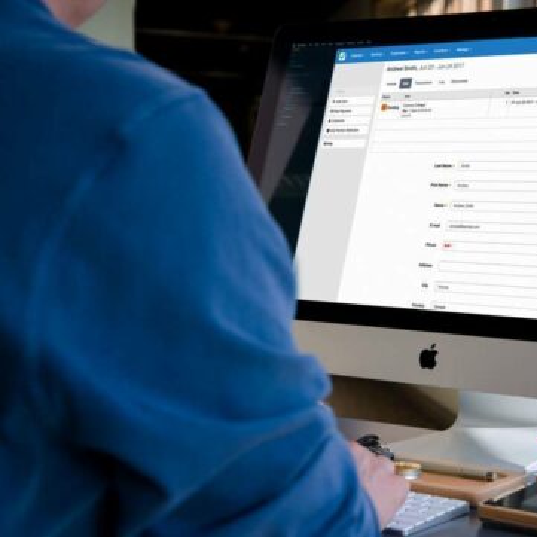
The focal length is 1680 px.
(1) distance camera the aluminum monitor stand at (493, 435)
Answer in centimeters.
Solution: About 204.5 cm
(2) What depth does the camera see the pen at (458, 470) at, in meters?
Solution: About 1.926 m
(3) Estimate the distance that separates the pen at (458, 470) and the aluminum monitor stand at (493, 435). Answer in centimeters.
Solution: About 13.1 cm
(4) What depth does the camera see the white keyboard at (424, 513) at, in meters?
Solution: About 1.736 m
